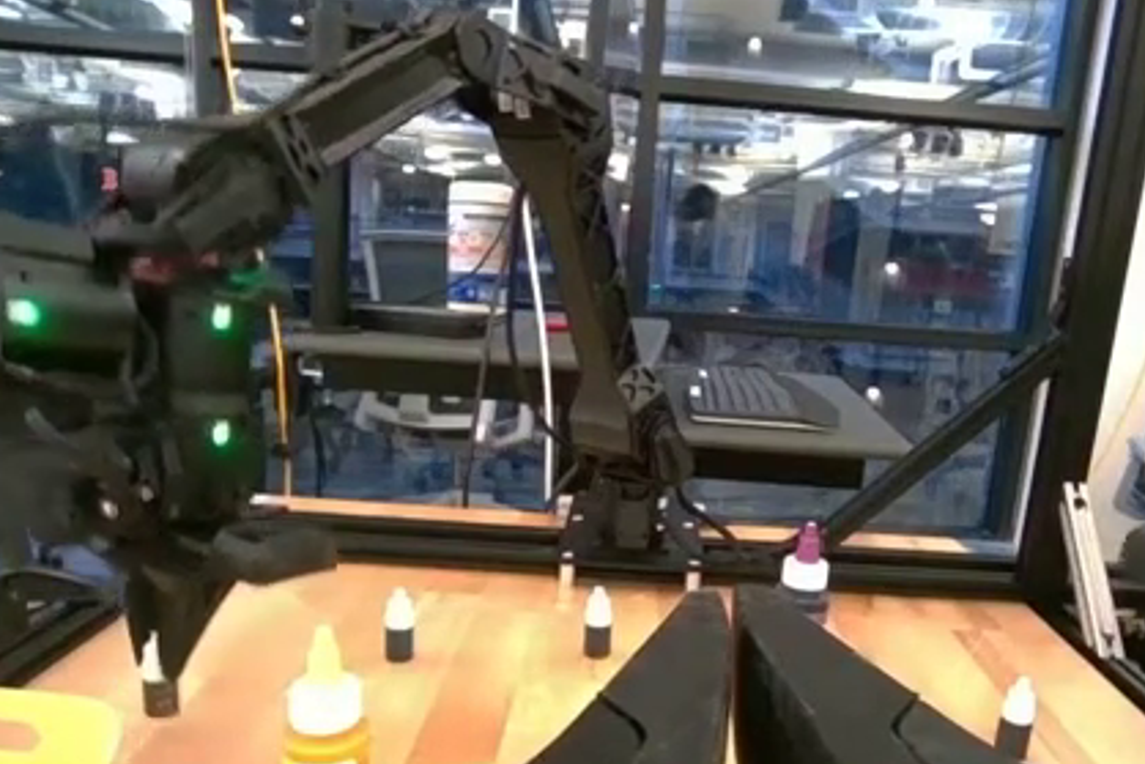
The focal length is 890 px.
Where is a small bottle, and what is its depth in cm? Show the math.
Pixel: (324, 699)
Opposite edges: (288, 714), (362, 714)
Apparent size = 362 − 288 = 74 px
Physical size ≈ 2.8 cm
Distance from the camera = focal length × physical size / apparent size = 890 × 2.8 / 74 = 33.7 cm
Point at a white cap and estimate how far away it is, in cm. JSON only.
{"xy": [598, 614], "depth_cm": 63.3}
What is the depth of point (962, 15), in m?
3.027
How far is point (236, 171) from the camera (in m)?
0.414
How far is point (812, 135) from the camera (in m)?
3.134
